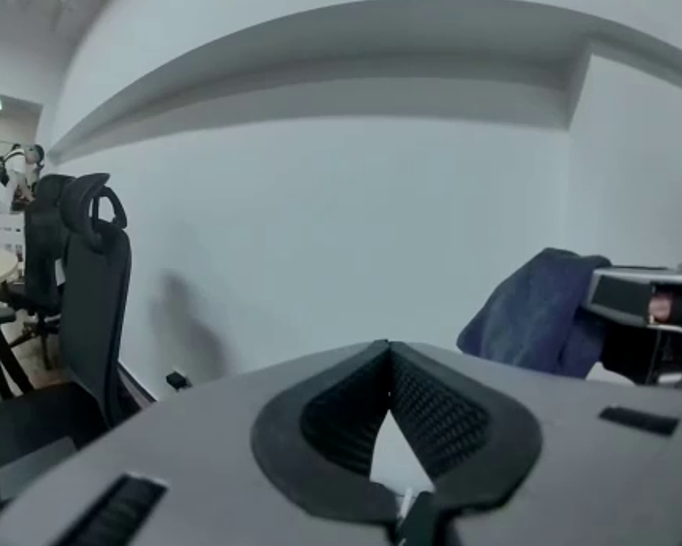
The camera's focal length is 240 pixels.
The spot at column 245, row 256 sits 640 mm from the camera.
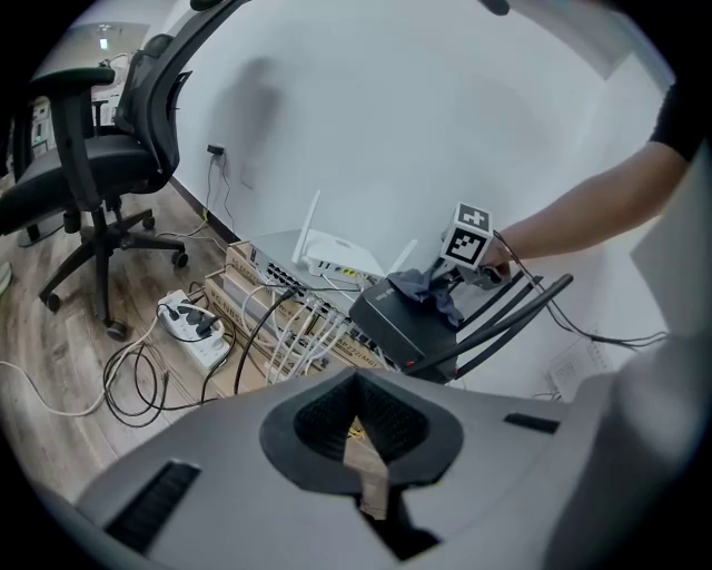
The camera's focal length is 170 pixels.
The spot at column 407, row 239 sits 435 mm from the camera.
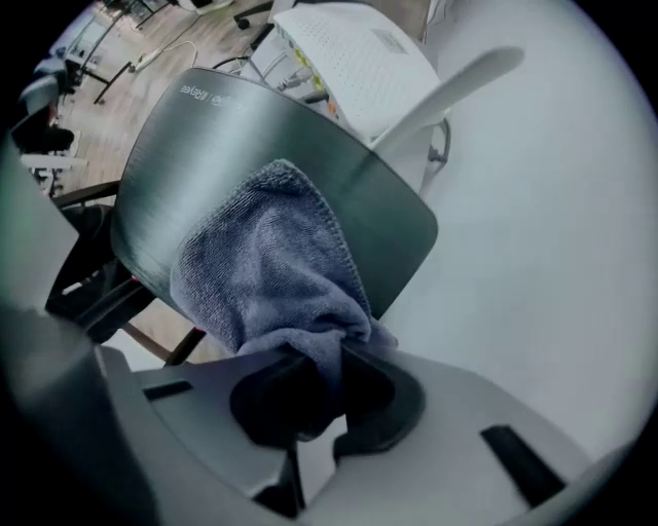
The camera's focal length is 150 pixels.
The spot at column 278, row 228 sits 94 mm from the camera.
